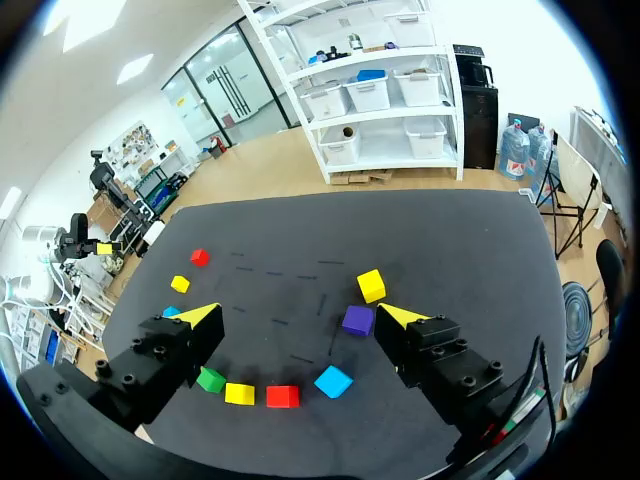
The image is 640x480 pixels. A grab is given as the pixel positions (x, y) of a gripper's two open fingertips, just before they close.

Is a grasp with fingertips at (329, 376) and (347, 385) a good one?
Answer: No

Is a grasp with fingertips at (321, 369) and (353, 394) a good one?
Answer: Yes

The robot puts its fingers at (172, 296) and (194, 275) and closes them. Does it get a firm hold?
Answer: Yes

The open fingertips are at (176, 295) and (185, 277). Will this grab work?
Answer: Yes

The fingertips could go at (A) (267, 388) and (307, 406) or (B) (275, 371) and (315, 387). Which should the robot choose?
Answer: A

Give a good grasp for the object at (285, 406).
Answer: [[263, 392], [313, 399]]

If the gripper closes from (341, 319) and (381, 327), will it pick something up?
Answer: Yes

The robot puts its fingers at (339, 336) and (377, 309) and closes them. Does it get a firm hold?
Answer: Yes

